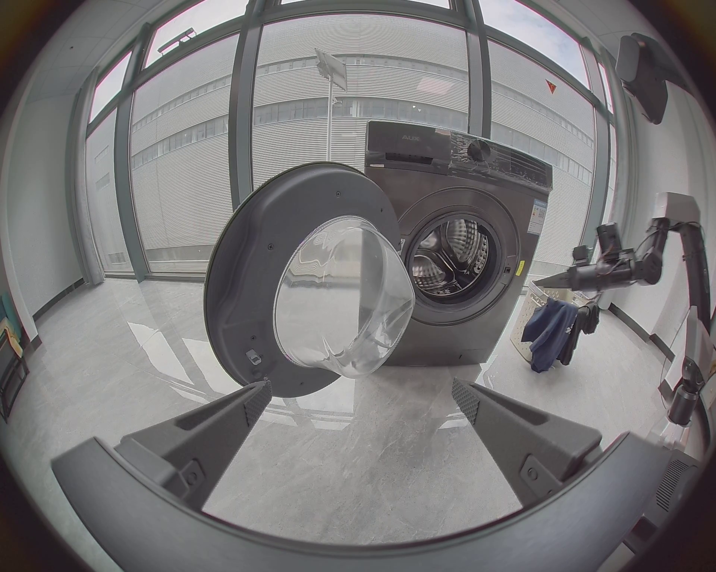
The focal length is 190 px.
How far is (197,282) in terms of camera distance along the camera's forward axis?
137.8cm

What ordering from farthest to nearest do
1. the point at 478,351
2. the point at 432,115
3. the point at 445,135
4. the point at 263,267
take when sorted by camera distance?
1. the point at 432,115
2. the point at 478,351
3. the point at 445,135
4. the point at 263,267

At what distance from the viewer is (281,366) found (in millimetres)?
287

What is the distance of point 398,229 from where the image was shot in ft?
1.477

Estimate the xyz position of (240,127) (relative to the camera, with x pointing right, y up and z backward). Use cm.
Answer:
(-71.4, 96.9, -86.3)

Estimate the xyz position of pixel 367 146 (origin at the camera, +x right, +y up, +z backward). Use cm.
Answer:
(2.3, 34.2, -41.1)

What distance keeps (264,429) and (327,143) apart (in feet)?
4.690

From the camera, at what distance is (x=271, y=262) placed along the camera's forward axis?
0.746 ft

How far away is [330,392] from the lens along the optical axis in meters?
0.653

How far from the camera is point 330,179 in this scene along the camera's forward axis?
250 millimetres

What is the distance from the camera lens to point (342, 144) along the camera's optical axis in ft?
3.318

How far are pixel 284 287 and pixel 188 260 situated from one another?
1786mm

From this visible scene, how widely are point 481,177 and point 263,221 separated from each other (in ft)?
1.748

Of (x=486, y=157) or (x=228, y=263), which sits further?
(x=486, y=157)

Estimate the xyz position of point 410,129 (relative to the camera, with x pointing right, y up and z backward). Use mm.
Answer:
(130, 384, -388)

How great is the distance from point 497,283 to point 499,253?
0.368ft

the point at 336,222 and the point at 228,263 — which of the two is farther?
the point at 336,222

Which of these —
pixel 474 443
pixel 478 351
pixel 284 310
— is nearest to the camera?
pixel 284 310

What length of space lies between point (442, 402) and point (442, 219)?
24.71 inches

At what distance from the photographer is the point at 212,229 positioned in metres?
1.241

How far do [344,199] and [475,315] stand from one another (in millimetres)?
611

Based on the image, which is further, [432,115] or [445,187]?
[432,115]

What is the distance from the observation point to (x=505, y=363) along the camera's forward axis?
75.3 cm
